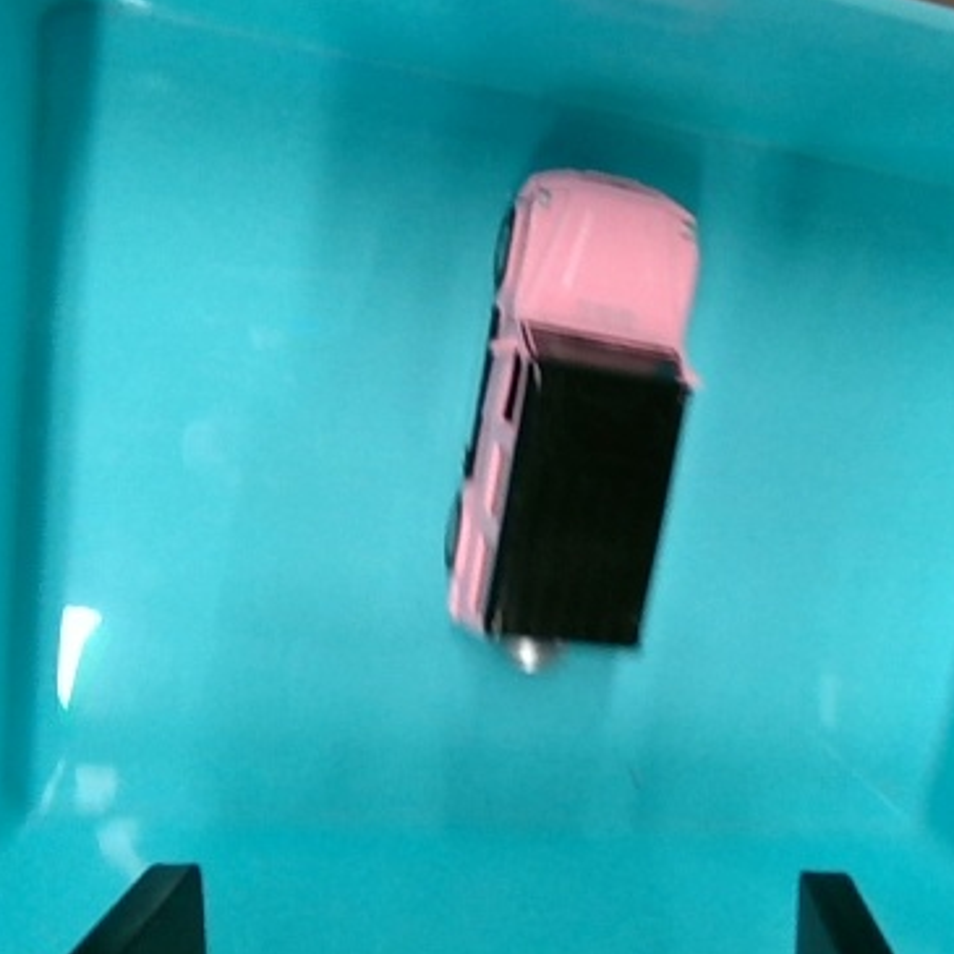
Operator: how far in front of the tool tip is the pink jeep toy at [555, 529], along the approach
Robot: 10.0 centimeters along the approach axis.
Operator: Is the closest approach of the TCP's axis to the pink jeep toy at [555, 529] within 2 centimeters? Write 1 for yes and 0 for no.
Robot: 0
